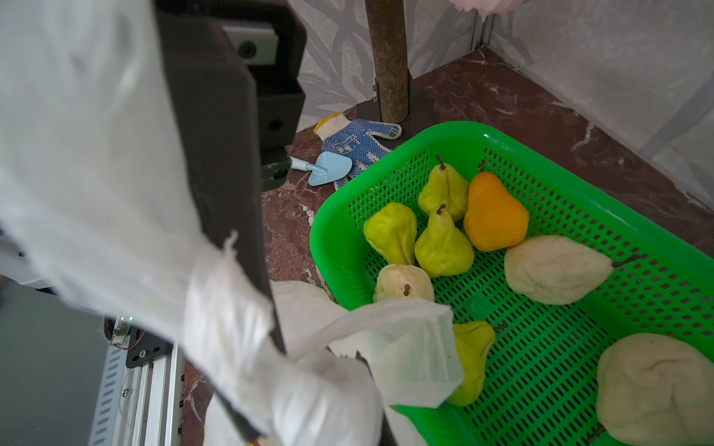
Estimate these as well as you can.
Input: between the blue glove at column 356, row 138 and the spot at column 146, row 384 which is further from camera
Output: blue glove at column 356, row 138
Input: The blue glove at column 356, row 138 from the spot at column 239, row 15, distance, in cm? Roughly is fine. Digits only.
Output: 44
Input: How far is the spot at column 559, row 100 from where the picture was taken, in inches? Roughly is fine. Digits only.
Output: 17
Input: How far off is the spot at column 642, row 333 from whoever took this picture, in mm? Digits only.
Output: 228
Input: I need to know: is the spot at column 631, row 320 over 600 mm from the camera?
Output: no
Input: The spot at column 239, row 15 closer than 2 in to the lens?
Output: no
